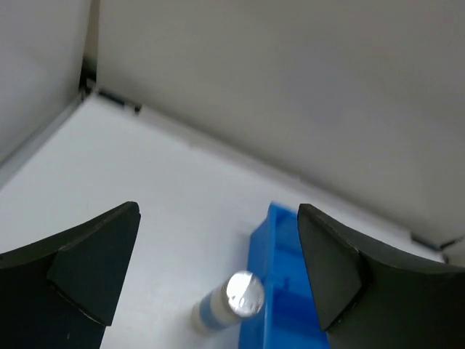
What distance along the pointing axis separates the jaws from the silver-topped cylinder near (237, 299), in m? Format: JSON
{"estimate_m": 0.031}
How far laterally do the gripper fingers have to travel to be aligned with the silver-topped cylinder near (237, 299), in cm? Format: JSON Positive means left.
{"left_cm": -2.0}
